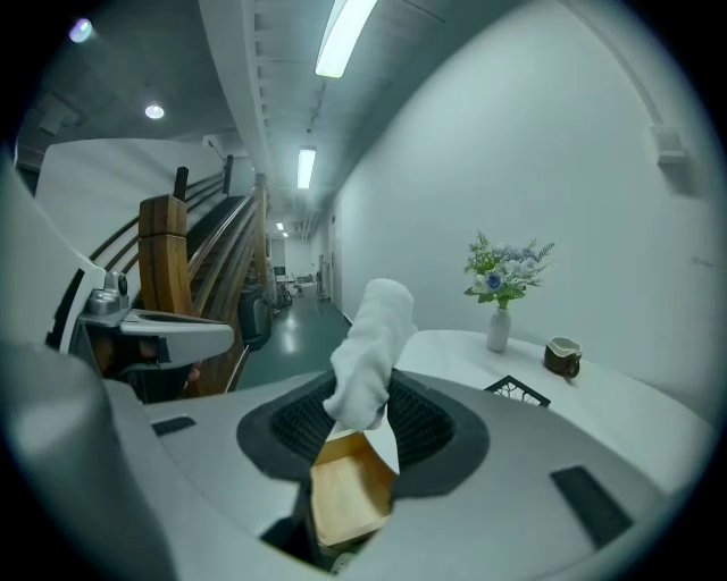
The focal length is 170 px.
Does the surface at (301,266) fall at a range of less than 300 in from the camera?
yes

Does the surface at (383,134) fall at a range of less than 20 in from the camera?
no

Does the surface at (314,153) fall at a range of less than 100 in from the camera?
yes

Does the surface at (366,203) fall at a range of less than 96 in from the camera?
yes

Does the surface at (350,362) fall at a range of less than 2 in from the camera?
no

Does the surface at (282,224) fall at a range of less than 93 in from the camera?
no

